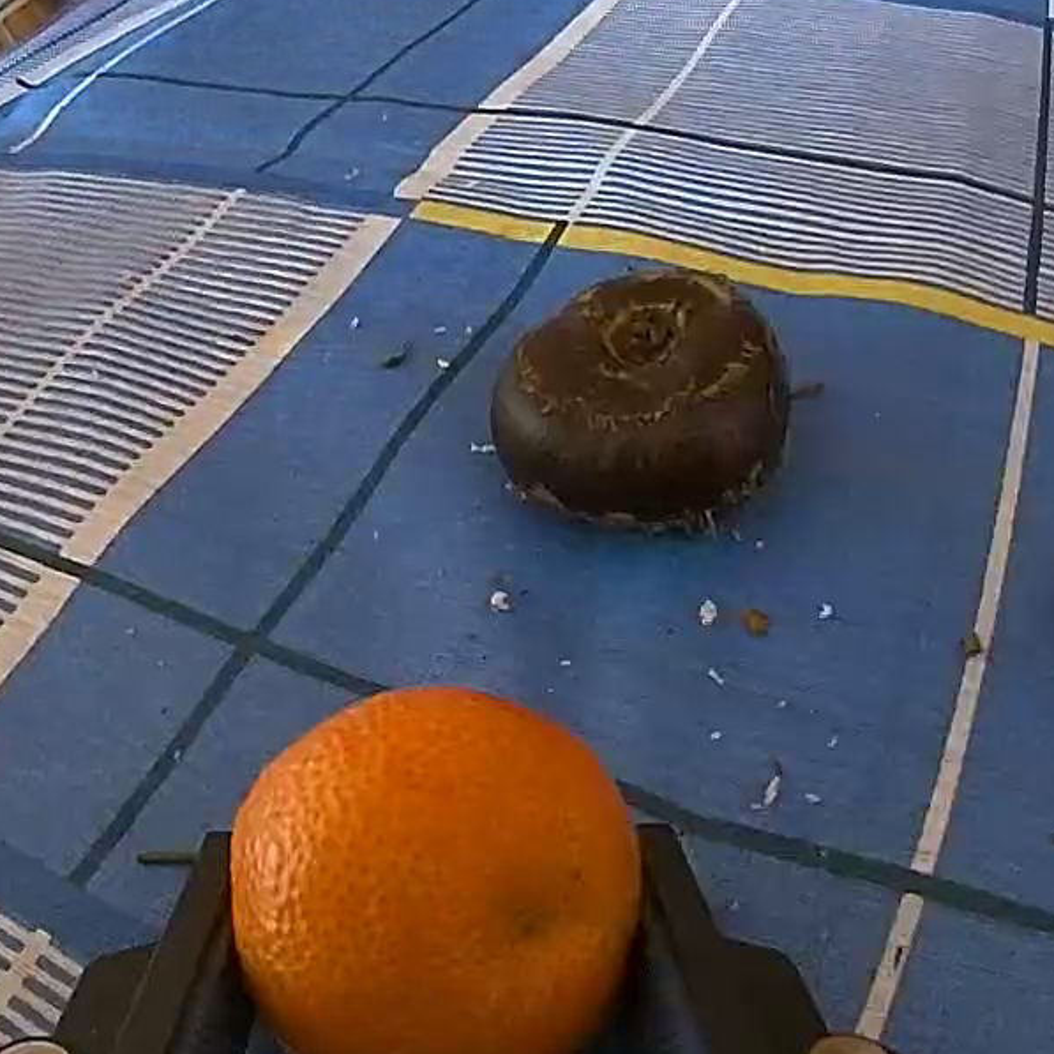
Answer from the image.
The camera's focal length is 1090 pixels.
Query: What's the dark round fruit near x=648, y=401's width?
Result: The breadth of the dark round fruit near x=648, y=401 is about 4.2 cm.
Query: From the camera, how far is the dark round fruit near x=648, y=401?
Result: The image puts the dark round fruit near x=648, y=401 at a depth of 14.5 cm.
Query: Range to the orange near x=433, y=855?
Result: Relative to the camera, the orange near x=433, y=855 sits at a depth of 9.2 cm.
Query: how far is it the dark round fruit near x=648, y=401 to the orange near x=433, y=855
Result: Taking depth into account, the dark round fruit near x=648, y=401 and the orange near x=433, y=855 are 7.7 cm apart.
